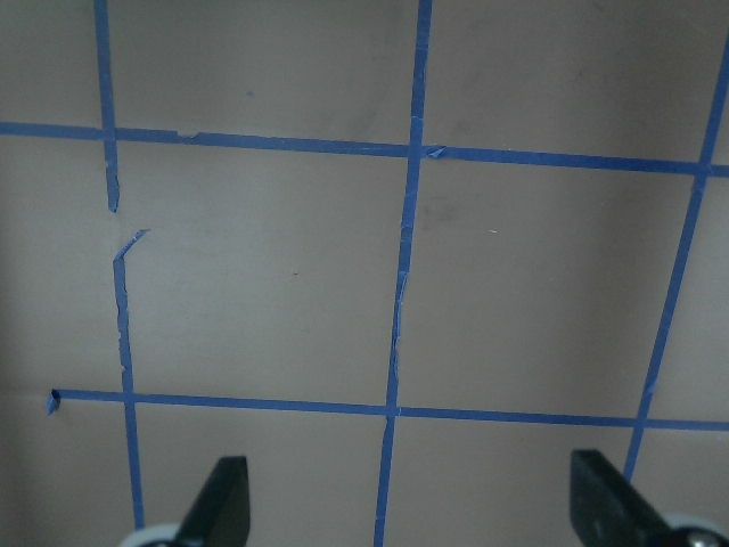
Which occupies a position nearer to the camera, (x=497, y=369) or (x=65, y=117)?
(x=65, y=117)

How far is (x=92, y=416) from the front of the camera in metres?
0.49

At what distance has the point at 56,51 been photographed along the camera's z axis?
1.300ft

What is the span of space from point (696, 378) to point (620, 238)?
159 millimetres

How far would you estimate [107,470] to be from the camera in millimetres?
509

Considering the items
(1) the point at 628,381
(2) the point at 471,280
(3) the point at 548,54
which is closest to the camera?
(3) the point at 548,54

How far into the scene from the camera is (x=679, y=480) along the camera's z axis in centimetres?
51.5

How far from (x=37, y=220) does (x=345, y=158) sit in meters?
0.26

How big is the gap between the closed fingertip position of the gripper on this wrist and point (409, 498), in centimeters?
39.6

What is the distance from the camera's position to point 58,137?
1.362ft

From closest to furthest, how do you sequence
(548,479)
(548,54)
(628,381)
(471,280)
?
1. (548,54)
2. (471,280)
3. (628,381)
4. (548,479)

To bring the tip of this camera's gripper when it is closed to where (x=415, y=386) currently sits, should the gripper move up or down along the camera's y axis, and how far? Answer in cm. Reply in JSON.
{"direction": "down", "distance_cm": 4.4}

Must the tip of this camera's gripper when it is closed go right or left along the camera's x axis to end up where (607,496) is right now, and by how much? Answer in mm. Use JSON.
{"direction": "right", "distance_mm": 44}

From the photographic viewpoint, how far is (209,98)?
40.7cm

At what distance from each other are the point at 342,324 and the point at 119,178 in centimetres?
21.9

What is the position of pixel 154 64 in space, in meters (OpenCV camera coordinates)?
(-0.160, -0.160, 0.399)

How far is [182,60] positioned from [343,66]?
4.78 inches

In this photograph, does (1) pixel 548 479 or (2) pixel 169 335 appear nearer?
(2) pixel 169 335

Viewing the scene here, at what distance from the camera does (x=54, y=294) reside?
455 millimetres

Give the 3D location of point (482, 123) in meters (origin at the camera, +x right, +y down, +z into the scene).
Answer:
(0.091, -0.119, 0.414)

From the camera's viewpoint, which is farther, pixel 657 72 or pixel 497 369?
pixel 497 369

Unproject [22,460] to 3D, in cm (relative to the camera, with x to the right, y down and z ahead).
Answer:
(-33.1, 17.8, 50.6)

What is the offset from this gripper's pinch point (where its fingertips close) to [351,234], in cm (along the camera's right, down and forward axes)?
(-2.4, -9.2, 27.9)

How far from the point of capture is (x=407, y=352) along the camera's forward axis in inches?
18.60

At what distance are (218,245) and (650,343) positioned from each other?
0.39m

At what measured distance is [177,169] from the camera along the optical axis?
0.42 meters

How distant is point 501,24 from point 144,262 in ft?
1.12
